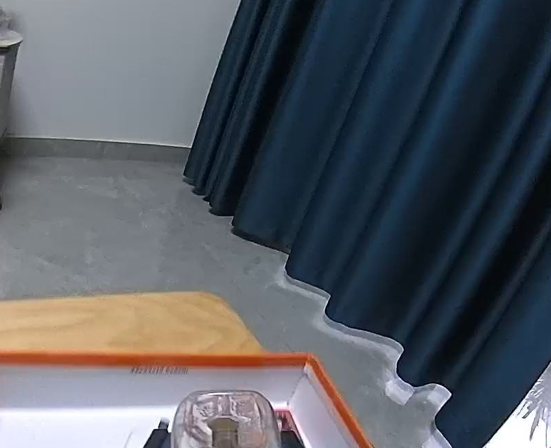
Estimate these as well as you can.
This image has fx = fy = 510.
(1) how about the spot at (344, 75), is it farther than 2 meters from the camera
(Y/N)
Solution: N
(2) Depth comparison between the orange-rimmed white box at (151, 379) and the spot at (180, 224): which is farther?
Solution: the spot at (180, 224)
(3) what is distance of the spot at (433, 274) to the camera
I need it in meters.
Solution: 1.136 meters
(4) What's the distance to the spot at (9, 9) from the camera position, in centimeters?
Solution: 128.3 centimeters
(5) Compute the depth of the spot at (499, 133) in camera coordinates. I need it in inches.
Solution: 40.0 inches
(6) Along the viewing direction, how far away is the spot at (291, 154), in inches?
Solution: 56.9 inches
